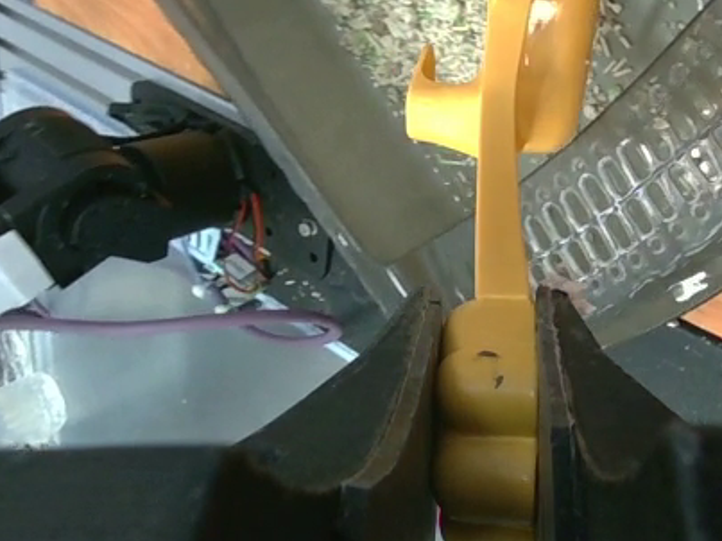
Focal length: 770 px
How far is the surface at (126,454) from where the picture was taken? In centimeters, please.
3.8 centimeters
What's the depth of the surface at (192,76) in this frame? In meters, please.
0.522 meters
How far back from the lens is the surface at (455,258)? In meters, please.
0.325 meters
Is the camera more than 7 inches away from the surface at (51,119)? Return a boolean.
true
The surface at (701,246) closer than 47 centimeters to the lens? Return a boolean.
true
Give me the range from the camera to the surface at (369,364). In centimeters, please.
10.8 centimeters
